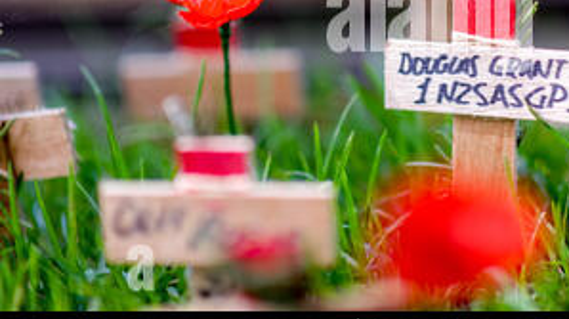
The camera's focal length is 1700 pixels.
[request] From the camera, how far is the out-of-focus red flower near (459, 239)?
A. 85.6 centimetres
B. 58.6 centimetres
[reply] B
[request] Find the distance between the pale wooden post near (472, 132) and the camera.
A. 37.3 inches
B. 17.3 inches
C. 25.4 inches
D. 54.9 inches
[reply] C
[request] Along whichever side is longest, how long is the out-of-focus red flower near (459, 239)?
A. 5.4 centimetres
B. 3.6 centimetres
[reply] A
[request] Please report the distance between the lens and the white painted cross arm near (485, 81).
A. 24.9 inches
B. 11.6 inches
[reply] A
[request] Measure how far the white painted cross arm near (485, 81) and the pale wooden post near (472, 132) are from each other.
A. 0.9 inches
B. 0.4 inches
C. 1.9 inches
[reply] A
